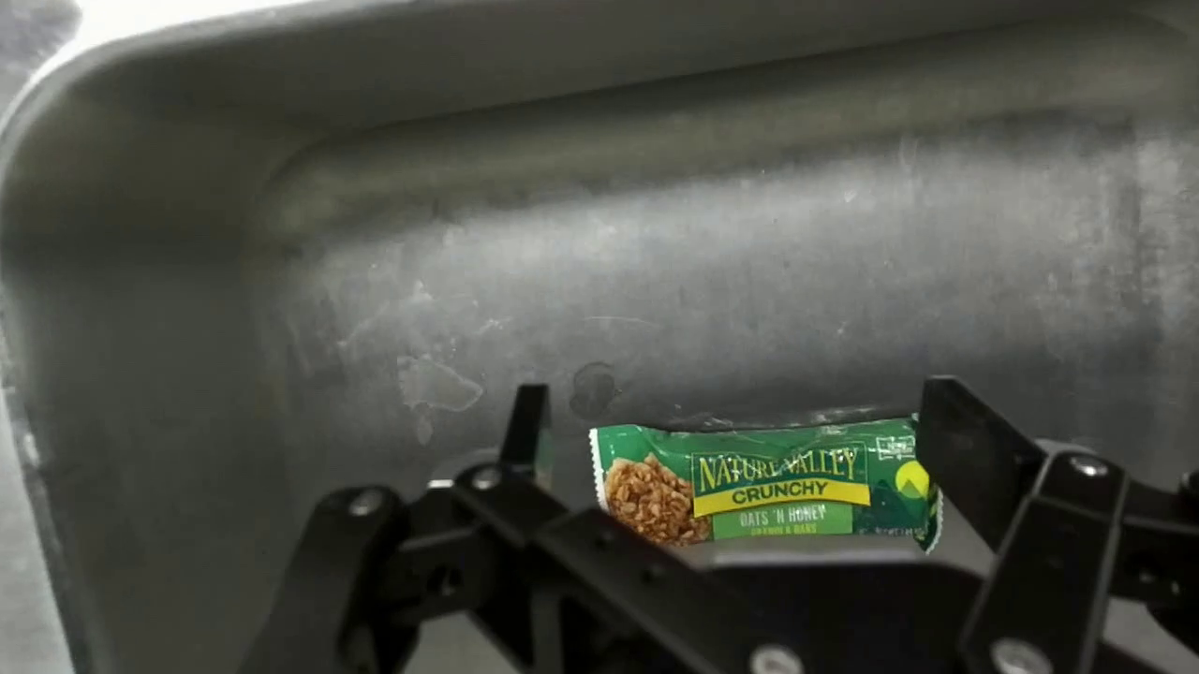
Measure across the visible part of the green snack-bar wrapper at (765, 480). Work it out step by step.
Real size ≈ 4.0 cm
Edges: (765, 430), (765, 534)
Size in pixels = 534 - 430 = 104 px
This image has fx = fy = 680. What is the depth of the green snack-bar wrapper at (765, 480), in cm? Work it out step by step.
Distance from the camera = focal length · real size / size in pixels = 680 · 4.0 / 104 = 26.2 cm
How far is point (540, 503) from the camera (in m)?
0.107
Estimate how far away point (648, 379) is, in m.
0.278
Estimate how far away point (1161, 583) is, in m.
0.105
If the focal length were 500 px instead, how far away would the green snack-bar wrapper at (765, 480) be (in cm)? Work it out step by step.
Distance from the camera = focal length · real size / size in pixels = 500 · 4.0 / 104 = 19.2 cm
